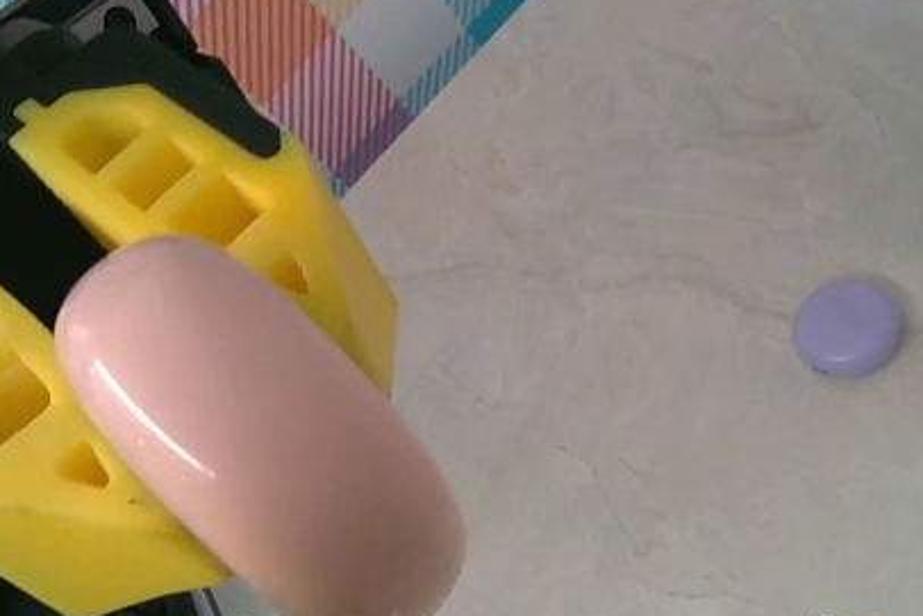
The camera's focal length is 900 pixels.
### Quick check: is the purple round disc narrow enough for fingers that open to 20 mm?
no

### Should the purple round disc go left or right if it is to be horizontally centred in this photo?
left

